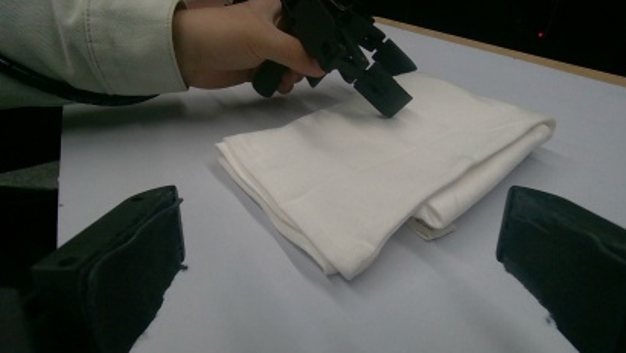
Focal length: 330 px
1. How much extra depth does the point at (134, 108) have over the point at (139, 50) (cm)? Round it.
I'd say 7 centimeters.
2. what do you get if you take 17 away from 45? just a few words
it's 28
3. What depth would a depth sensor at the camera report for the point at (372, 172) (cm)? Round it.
The depth is 20 centimeters.
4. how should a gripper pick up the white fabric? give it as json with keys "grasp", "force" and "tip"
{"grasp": "pinch an edge with all its layers together", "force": "gentle but firm", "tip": "lift slowly and keep it level so the layers don't slip apart"}
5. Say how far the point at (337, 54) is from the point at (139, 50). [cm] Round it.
Somewhere around 16 centimeters.
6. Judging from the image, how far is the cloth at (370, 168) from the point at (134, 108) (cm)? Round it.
Around 25 centimeters, point to point.
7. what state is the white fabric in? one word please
folded
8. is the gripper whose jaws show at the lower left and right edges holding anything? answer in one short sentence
no, its jaws are open and there's nothing gripped between them.
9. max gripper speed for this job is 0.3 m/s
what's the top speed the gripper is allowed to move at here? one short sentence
the gripper can move at up to 0.3 m/s.
